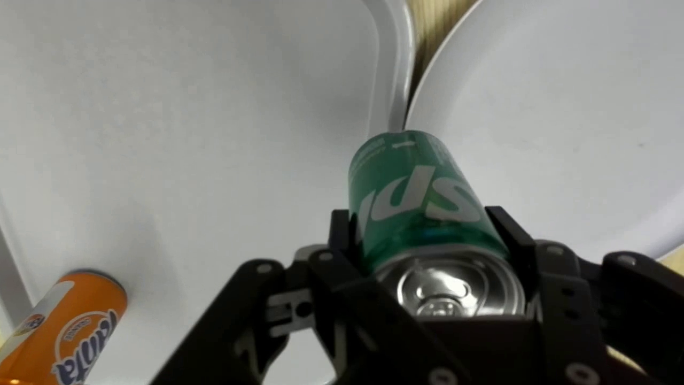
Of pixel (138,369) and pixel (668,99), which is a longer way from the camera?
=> Pixel (138,369).
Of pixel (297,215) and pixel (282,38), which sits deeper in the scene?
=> Pixel (297,215).
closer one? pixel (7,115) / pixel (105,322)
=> Pixel (7,115).
